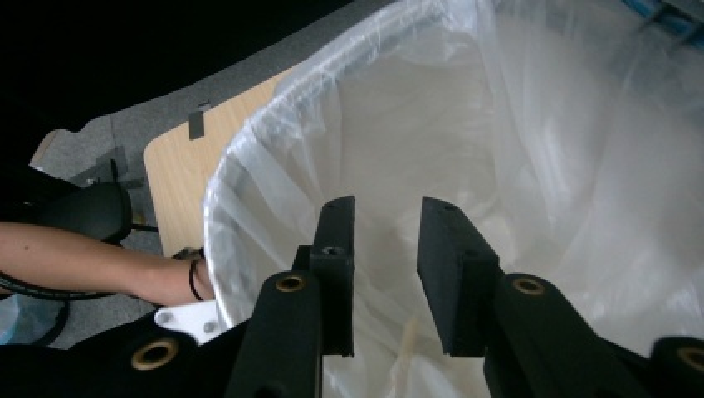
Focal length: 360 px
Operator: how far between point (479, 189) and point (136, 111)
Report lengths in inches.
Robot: ~61.0 in
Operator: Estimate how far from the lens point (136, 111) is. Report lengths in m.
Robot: Somewhere near 1.470 m.
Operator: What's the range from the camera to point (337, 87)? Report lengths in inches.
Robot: About 7.1 in.
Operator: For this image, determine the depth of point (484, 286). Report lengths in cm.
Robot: 7.3 cm.
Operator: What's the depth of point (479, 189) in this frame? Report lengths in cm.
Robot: Estimated at 33.6 cm.
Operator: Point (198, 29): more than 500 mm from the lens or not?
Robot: yep
